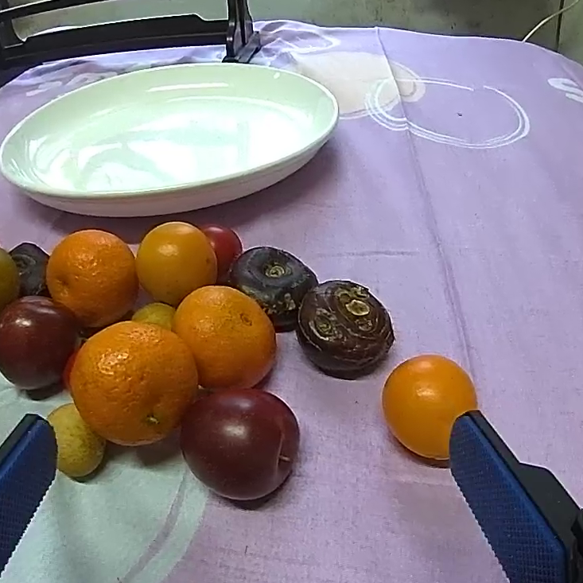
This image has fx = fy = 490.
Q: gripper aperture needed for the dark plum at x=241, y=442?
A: 3.9cm
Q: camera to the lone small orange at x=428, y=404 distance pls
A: 15.7cm
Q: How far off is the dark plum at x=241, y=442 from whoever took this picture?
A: 14.6cm
